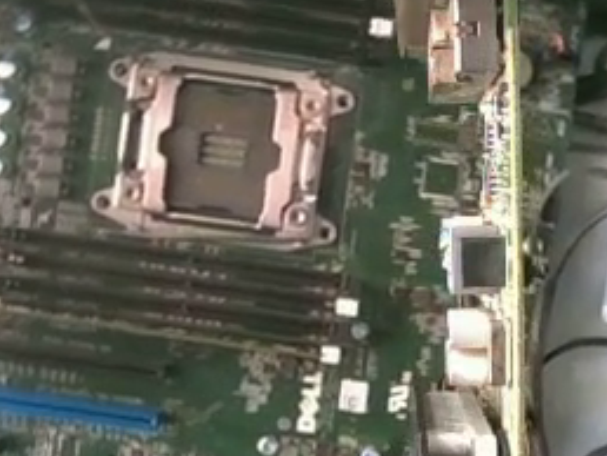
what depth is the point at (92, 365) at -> About 0.399 metres from the camera.
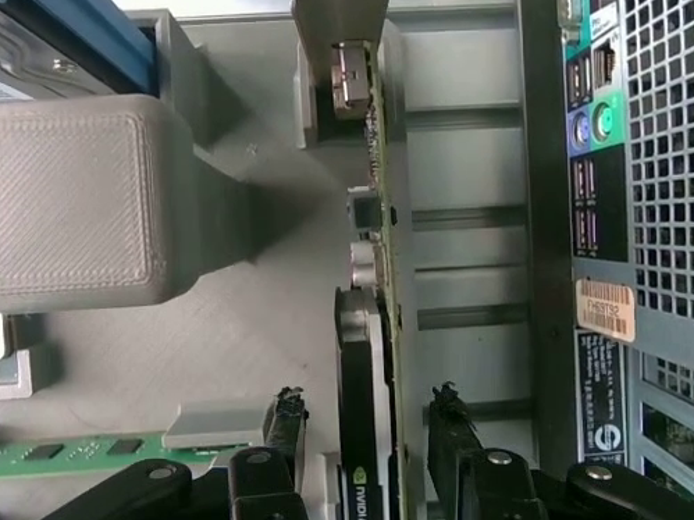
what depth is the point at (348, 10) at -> About 0.105 metres from the camera.
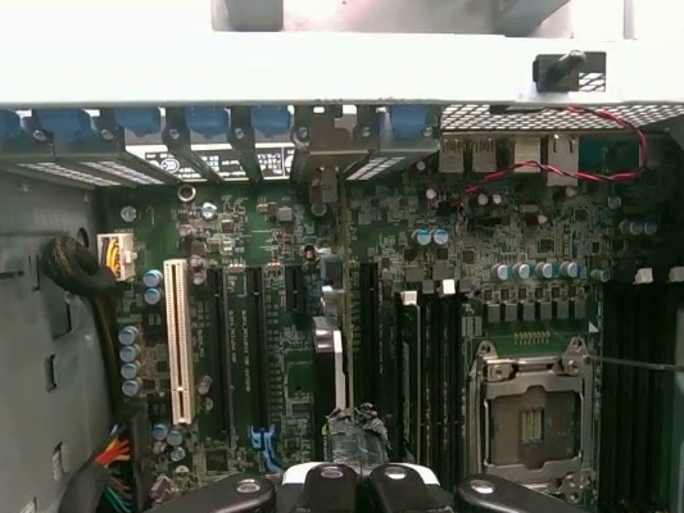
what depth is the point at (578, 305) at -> About 0.292 metres from the camera.
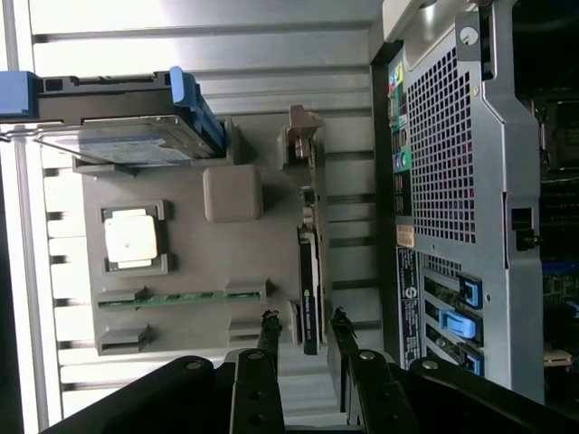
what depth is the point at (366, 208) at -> About 0.331 metres from the camera.
